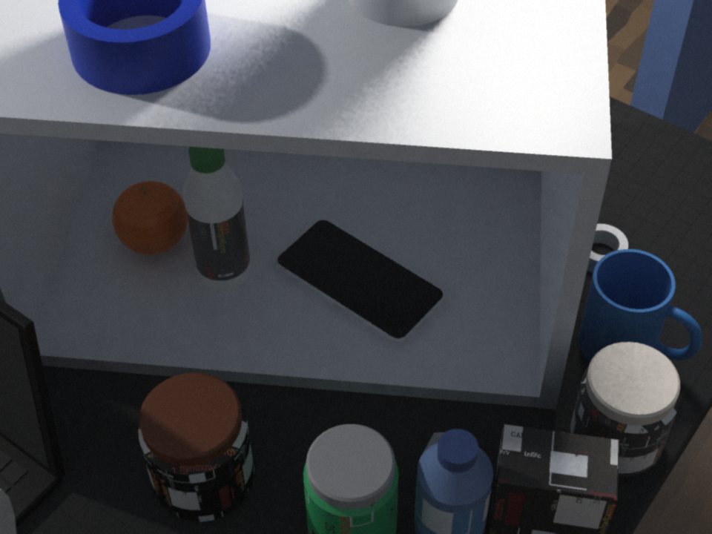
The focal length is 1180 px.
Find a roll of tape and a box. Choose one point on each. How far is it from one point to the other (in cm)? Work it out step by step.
Roll of tape: at (136, 50), depth ~ 81.1 cm
Box: at (553, 483), depth ~ 89.1 cm
Gap in the image plane ~ 43.4 cm
Depth gap = 89.1 - 81.1 = 8.0 cm
Straight-line distance = sqrt(gap in the image plane**2 + depth gap**2) = sqrt(43.4**2 + 8.0**2) = 44.1 cm
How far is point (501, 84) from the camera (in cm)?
84.6
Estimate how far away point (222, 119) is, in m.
0.825
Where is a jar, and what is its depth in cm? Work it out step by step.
Location: (629, 403)
Opposite edges: (578, 391), (671, 425)
Span in the image = sqrt((671 - 578)**2 + (425 - 391)**2) = 99 px
Real span ~ 7.8 cm
Distance from the camera = focal length * real span / span in the image = 1180 * 7.8 / 99 = 93.0 cm
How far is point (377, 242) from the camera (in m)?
1.141
